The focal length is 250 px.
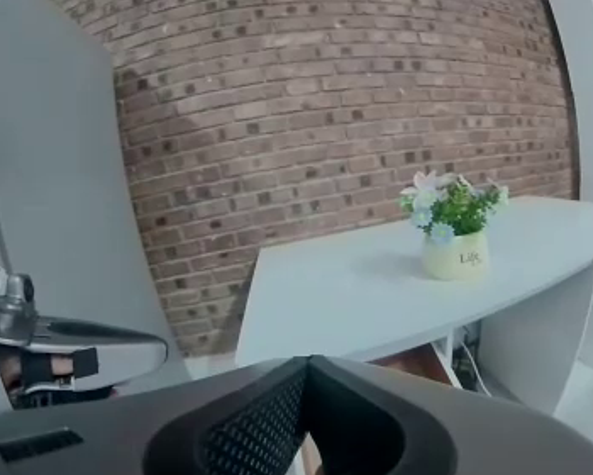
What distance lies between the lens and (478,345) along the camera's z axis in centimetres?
95.9

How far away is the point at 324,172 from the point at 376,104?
0.31 metres

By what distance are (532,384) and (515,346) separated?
0.511 feet

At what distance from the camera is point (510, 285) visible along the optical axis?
1.079ft

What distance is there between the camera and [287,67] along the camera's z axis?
0.75m

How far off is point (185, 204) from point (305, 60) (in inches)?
24.57

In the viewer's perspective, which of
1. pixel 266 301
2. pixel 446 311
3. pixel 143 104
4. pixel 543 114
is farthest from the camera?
pixel 543 114

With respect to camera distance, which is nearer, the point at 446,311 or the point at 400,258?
the point at 446,311

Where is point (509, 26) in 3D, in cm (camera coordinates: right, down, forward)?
(98.1, -99.8, 74.8)

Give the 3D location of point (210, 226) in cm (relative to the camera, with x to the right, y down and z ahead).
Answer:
(-28.6, -3.6, 84.1)

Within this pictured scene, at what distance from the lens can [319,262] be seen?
25.32 inches

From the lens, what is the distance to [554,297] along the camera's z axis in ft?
1.78

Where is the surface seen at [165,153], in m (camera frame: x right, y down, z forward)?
(-0.432, -0.270, 0.773)

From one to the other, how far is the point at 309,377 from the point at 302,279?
1.520 feet

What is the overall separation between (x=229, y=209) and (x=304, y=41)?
2.039 feet

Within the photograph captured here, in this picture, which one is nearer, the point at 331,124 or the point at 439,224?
the point at 439,224

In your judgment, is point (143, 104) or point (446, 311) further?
point (143, 104)

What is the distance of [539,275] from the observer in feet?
1.07

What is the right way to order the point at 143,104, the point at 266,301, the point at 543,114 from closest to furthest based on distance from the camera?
the point at 266,301, the point at 143,104, the point at 543,114

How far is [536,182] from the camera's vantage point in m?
0.93

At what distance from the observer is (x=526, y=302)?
666mm

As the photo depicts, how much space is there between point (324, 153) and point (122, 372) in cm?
79.6

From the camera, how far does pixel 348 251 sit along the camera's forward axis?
0.67 m
